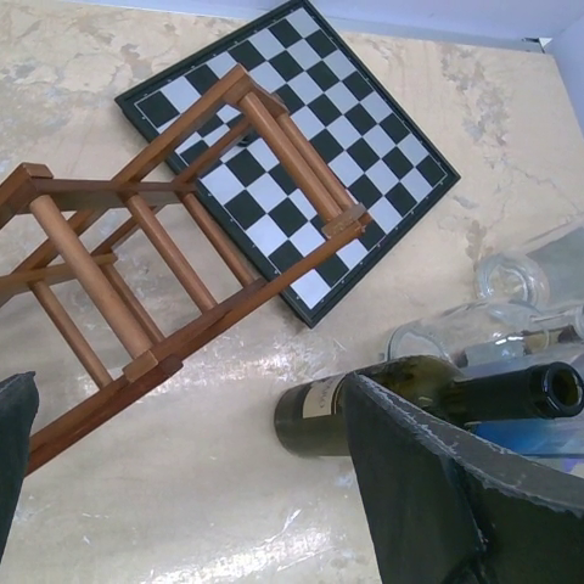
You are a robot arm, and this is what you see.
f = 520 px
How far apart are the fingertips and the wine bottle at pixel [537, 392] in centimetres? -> 21.6
